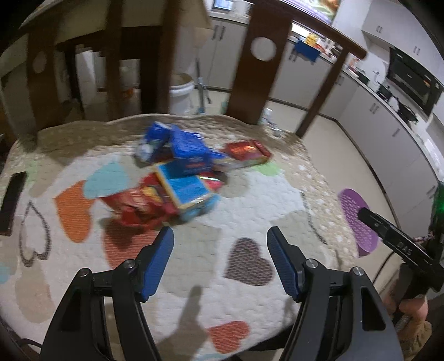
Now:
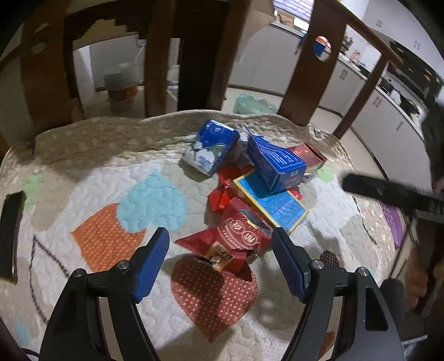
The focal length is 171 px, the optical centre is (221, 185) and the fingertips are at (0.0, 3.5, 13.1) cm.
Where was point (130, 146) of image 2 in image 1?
[101, 141]
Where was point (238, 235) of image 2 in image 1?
[130, 196]
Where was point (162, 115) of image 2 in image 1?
[120, 119]
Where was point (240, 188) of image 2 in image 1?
[157, 171]
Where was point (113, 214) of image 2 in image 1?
[81, 187]
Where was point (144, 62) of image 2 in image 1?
[106, 78]
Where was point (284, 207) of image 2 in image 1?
[187, 187]
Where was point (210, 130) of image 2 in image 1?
[152, 129]
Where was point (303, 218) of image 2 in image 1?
[206, 199]
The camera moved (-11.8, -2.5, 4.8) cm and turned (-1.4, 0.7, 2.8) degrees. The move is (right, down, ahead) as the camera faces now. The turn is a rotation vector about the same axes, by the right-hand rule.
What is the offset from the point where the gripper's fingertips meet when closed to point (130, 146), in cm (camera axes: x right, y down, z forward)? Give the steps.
Match in image 1: (101, 141)
Lens distortion: too large to triangulate
Depth by eye ≈ 23.2 cm
Right of the camera ≈ -13.8 cm
Down from the camera ≈ -6.0 cm
From the fingertips = (right, down, depth) - fingertips = (-13.8, -6.0, 23.2) - (0.0, 3.5, 13.1) = (-13.8, -9.5, 10.1) cm
Is that point where the fingertips would close? no
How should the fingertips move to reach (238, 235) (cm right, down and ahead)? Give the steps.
Match in image 1: (130, 196)
Lens distortion: too large to triangulate
Depth by eye ≈ 12.5 cm
Right of the camera ≈ 1.3 cm
Down from the camera ≈ 3.8 cm
From the fingertips = (right, down, depth) - fingertips = (1.3, 3.8, 12.5) - (0.0, 3.5, 13.1) = (1.3, 0.3, -0.6) cm
Is that point where the fingertips would close? yes
